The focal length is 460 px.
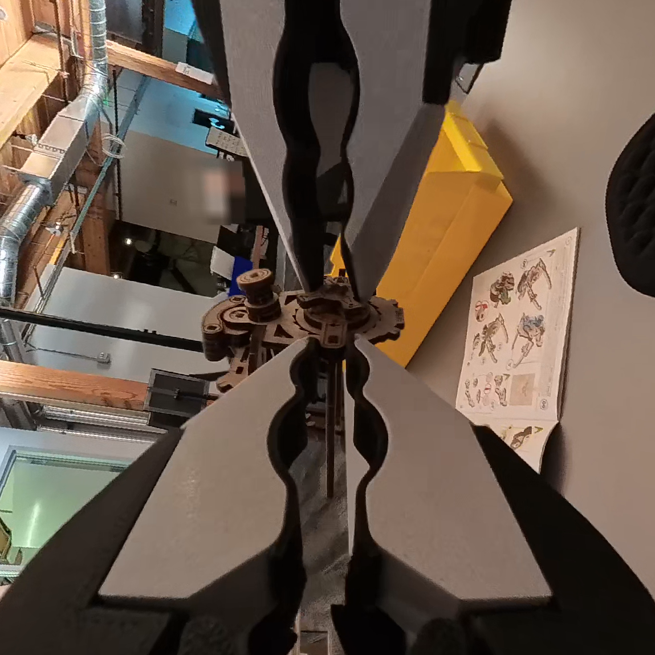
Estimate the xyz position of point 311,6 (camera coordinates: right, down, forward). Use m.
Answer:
(-0.004, -0.090, 0.144)

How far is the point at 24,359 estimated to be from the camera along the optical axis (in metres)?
3.993

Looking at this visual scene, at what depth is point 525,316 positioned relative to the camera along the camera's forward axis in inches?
15.80

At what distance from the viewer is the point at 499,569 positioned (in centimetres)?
6.3

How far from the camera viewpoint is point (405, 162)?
136 millimetres

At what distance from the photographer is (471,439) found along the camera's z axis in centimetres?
8.9

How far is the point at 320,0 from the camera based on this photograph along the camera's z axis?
0.148 m

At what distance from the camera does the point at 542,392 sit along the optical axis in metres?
0.354

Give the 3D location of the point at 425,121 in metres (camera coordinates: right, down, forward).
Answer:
(0.027, -0.053, 0.130)

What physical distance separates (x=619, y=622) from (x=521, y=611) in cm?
1.2

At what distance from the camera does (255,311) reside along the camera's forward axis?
6.60 inches

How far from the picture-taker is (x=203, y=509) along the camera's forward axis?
7.5 cm

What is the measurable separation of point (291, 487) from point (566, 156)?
42.5 centimetres

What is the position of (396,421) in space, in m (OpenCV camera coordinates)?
(0.015, 0.021, 0.095)
